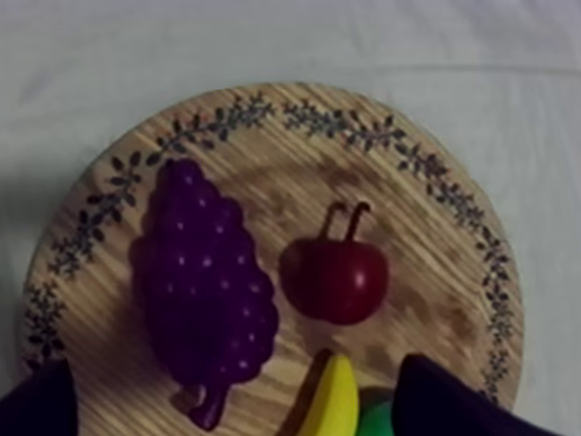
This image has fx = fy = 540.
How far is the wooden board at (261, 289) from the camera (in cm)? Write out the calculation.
Actual span: about 19.0 cm
Endpoints: (203, 95), (295, 401)
Span in pixels = sqrt((295 - 203)^2 + (401 - 95)^2) = 320 px
Depth = focal length * actual span / span in pixels = 540 * 19.0 / 320 = 32.1 cm
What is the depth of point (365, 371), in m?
0.328
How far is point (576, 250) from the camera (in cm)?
37.1
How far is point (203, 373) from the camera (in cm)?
26.7
